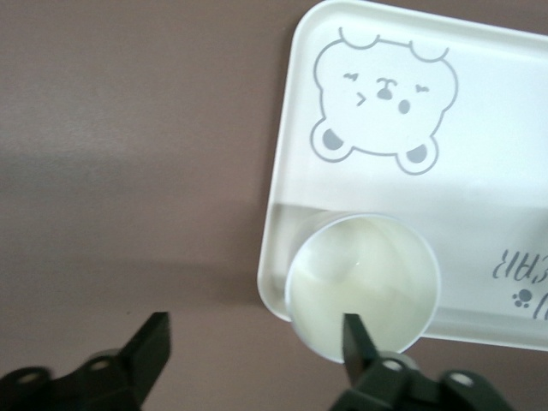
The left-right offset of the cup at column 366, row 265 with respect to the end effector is 7.5 centimeters right.
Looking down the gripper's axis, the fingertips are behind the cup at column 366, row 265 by 7.9 centimeters.
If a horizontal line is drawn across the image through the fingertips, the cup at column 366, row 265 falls above it.
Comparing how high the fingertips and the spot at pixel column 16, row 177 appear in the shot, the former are lower.
